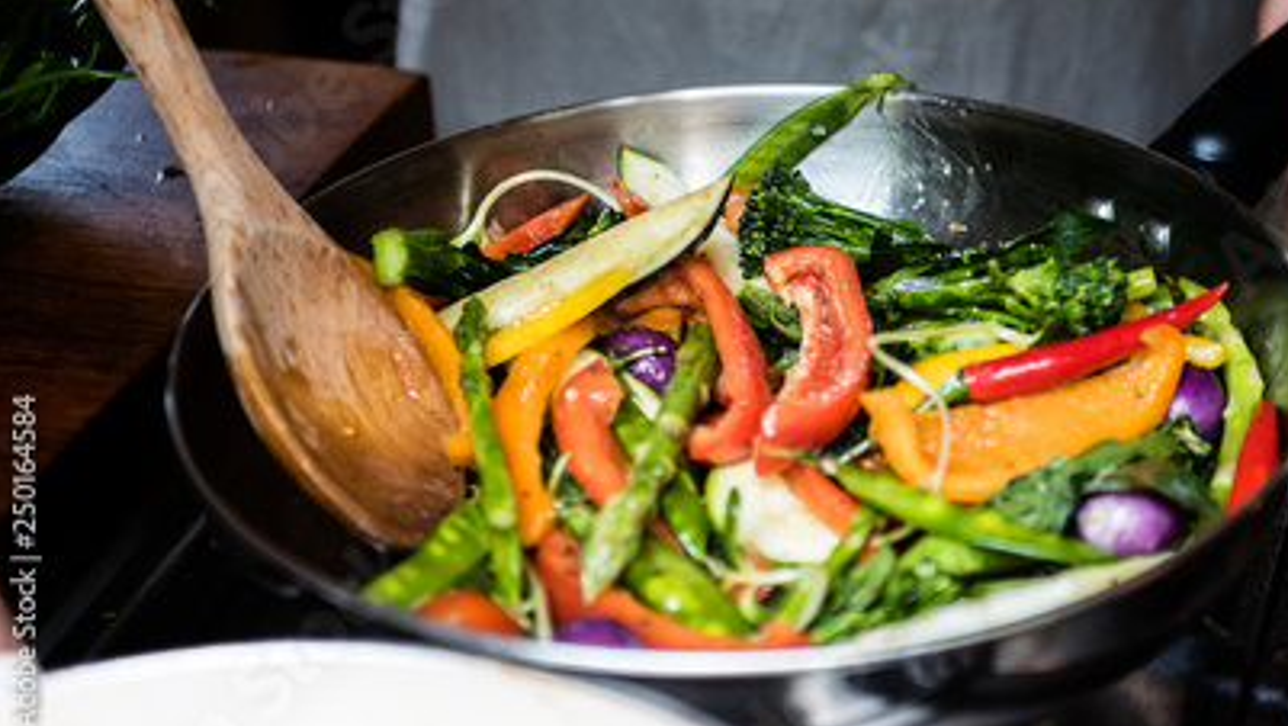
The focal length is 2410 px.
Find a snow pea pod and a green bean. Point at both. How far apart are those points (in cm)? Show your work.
Snow pea pod: at (961, 518), depth ≈ 57.0 cm
Green bean: at (489, 460), depth ≈ 58.9 cm
Difference across the image ≈ 11.5 cm
Depth difference = 58.9 - 57.0 = 1.9 cm
Total distance = √(difference across the image² + depth difference²) = √(11.5² + 1.9²) = 11.7 cm
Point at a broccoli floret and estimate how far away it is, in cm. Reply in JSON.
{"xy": [1013, 284], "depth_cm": 64.2}
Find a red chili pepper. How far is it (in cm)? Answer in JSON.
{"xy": [1077, 354], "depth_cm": 61.3}
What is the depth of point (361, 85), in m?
0.81
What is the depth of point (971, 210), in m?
0.71
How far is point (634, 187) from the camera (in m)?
0.69
